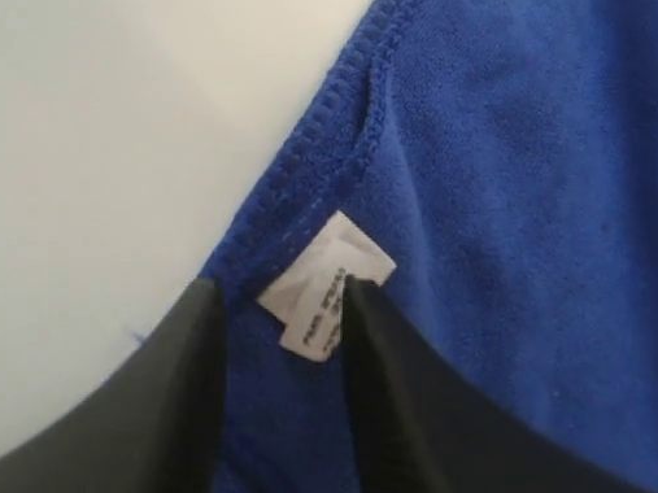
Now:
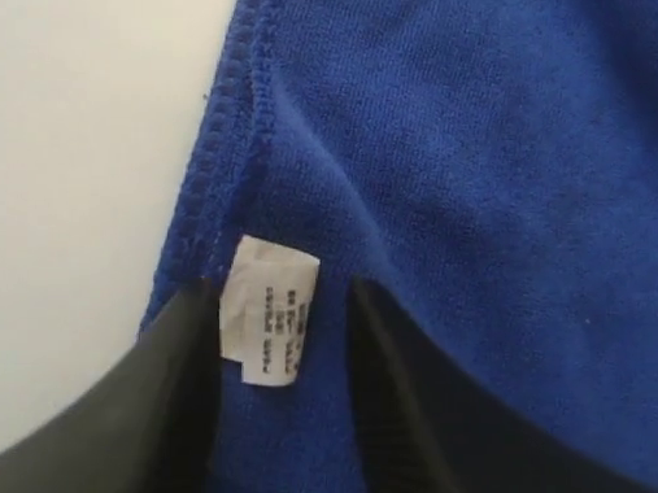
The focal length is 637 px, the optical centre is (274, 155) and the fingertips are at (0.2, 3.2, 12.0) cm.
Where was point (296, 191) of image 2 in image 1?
[377, 188]
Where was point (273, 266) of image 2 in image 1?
[353, 250]
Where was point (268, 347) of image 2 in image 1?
[317, 321]
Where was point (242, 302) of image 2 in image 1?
[312, 271]
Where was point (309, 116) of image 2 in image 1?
[404, 127]
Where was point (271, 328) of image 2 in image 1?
[328, 306]
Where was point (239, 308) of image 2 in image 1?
[307, 275]
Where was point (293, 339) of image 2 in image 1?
[340, 324]
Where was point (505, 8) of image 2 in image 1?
[570, 103]
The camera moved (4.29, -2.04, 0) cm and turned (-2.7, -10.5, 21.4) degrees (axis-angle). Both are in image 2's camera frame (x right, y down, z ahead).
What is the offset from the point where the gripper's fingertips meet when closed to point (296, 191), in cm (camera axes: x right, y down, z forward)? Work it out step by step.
Same point in image 1: (377, 188)
Lens distortion: small
Corrected for the turn = (377, 188) rotated by (2.7, 10.5, -21.4) degrees = (499, 95)
Disparity in x = 499 − 296 = 203 px
Pixels from centre = 499 − 274 = 225 px
Depth = (focal length × move right − pixels from centre × move ahead) ÷ disparity = (637 × 4.29 − 225 × 0) ÷ 203 = (2732.73 − 0) ÷ 203 = 2732.73 ÷ 203 = 13.5 cm
Right of the camera = (x − centre x) × depth ÷ focal length = (296 − 274) × 13.5 ÷ 637 = 0.5 cm
Down from the camera = (y − centre y) × depth ÷ focal length = (191 − 155) × 13.5 ÷ 637 = 0.8 cm
Offset = (right, down, depth) − fingertips = (0.5, 0.8, 13.5) − (0.2, 3.2, 12.0) = (0.3, -2.4, 1.5) cm
Would the fingertips close on that exact spot? no
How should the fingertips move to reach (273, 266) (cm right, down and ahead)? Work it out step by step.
Same point in image 1: (353, 250)
Lens distortion: small
Corrected for the turn = (353, 250) rotated by (2.7, 10.5, -21.4) degrees = (498, 165)
Disparity in x = 498 − 273 = 225 px
Pixels from centre = 498 − 274 = 224 px
Depth = (focal length × move right − pixels from centre × move ahead) ÷ disparity = (637 × 4.29 − 224 × 0) ÷ 225 = (2732.73 − 0) ÷ 225 = 2732.73 ÷ 225 = 12.1 cm
Right of the camera = (x − centre x) × depth ÷ focal length = (273 − 274) × 12.1 ÷ 637 = 0.0 cm
Down from the camera = (y − centre y) × depth ÷ focal length = (266 − 155) × 12.1 ÷ 637 = 2.1 cm
Offset = (right, down, depth) − fingertips = (0.0, 2.1, 12.1) − (0.2, 3.2, 12.0) = (-0.2, -1.1, 0.1) cm
Would the fingertips close on that exact spot? maybe
